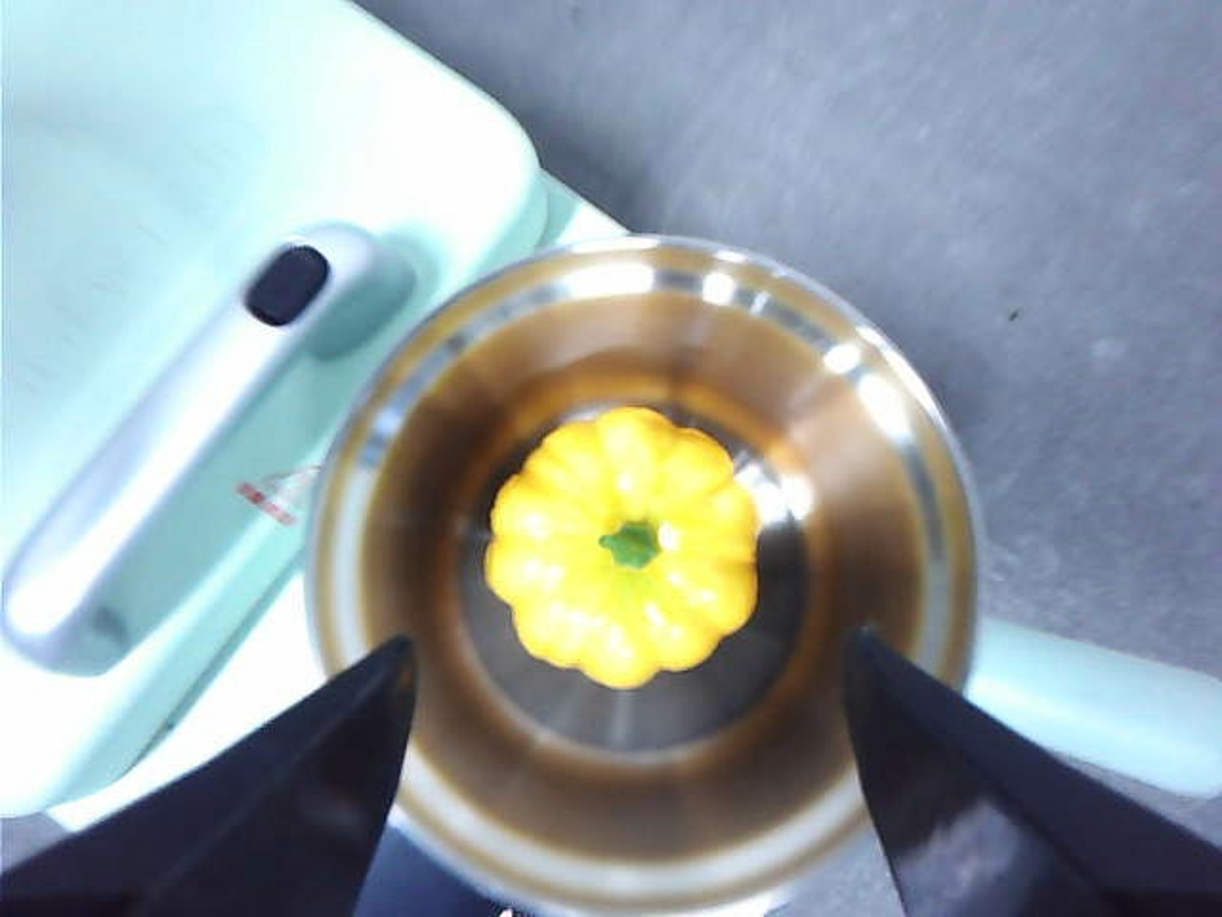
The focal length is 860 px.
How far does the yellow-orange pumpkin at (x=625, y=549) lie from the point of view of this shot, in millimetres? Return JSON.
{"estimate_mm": 230}
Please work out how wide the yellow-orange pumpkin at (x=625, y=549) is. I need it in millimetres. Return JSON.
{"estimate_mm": 71}
